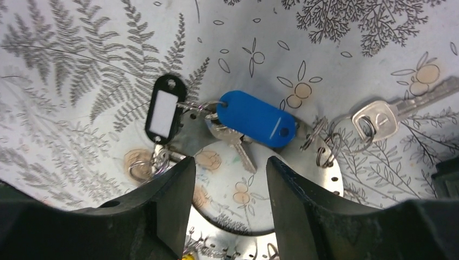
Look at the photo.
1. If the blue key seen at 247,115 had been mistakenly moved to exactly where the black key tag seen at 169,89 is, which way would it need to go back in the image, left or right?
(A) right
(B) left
A
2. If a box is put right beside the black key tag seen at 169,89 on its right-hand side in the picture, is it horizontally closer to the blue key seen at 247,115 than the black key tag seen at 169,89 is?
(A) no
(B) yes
B
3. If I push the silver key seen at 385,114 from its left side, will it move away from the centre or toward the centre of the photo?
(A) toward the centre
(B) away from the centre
B
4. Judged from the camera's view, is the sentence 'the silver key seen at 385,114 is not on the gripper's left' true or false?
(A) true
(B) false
A
